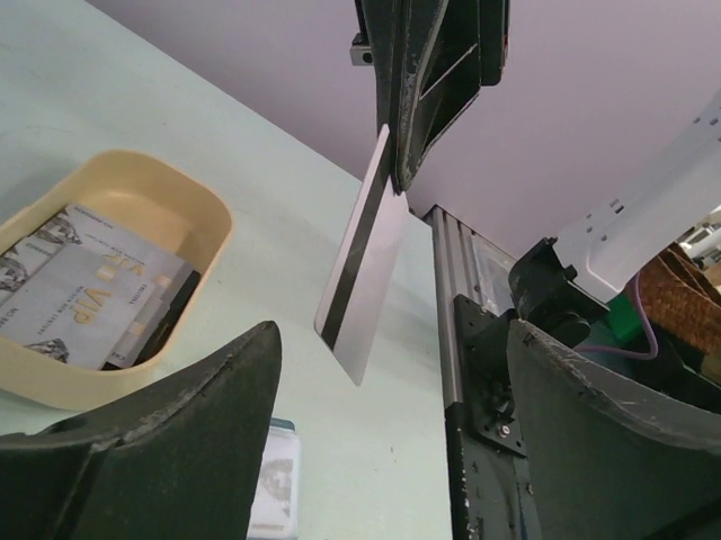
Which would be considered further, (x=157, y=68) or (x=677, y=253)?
(x=677, y=253)

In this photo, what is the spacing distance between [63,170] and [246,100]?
1.141 feet

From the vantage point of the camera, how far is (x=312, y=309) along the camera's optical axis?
0.423 meters

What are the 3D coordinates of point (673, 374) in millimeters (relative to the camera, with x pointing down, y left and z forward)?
(155, -467, 682)

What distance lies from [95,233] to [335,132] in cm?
43.2

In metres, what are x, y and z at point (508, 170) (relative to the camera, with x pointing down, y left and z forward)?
(-0.150, -0.223, 0.711)

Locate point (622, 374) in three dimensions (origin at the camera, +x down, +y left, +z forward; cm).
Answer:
(16.0, -40.4, 71.2)

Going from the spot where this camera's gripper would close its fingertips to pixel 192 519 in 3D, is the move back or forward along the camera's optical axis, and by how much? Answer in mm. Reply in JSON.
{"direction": "back", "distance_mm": 63}

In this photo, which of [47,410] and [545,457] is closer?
[545,457]

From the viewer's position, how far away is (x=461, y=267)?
65.0cm

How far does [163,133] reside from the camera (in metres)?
0.474

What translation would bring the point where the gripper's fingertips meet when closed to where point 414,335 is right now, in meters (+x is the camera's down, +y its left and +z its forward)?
(0.048, -0.044, 0.335)

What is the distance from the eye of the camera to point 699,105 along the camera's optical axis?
0.632 m

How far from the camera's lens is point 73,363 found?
0.254 metres

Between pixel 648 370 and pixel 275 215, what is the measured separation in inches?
24.06

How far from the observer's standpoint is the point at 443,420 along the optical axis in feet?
1.383

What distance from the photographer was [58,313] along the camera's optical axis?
0.877ft

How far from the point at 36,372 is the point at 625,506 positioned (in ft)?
0.821

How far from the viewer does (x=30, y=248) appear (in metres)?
0.287

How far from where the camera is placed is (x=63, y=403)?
0.819 ft

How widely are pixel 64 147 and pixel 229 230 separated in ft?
0.488

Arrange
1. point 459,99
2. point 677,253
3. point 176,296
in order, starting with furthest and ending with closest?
point 677,253, point 176,296, point 459,99

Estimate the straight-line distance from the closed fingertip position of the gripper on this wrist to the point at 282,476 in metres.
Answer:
0.175

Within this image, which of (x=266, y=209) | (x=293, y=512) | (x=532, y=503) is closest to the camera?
(x=293, y=512)

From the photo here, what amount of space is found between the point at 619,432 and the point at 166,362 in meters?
0.289

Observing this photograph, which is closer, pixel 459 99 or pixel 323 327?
pixel 323 327

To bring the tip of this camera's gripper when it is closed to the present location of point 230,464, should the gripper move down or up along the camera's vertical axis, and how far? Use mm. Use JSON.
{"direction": "down", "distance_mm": 23}
